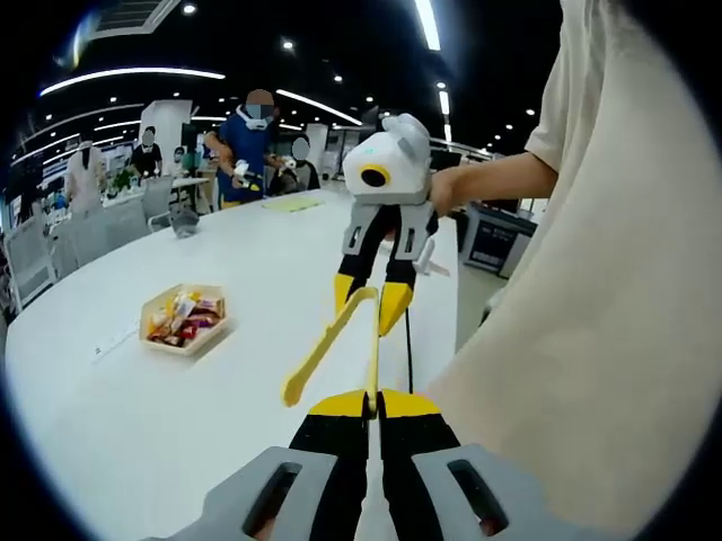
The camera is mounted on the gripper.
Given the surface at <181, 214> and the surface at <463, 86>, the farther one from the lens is the surface at <463, 86>.
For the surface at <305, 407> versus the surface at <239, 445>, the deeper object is the surface at <305, 407>.
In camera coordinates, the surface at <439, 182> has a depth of 10 inches.
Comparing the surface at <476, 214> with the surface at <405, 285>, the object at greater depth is the surface at <476, 214>.
